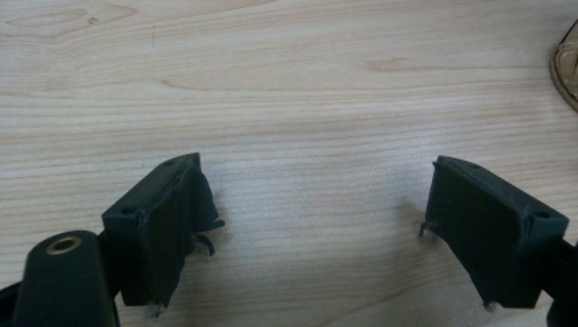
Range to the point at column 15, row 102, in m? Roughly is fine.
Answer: Approximately 0.13 m.
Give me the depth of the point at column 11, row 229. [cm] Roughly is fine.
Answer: Approximately 10 cm.
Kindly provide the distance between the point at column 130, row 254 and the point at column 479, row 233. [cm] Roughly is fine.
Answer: Approximately 8 cm.
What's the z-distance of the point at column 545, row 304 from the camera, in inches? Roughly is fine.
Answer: Approximately 3 in.
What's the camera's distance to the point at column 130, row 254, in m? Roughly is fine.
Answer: Approximately 0.06 m.
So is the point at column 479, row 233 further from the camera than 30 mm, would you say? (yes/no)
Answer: Yes.
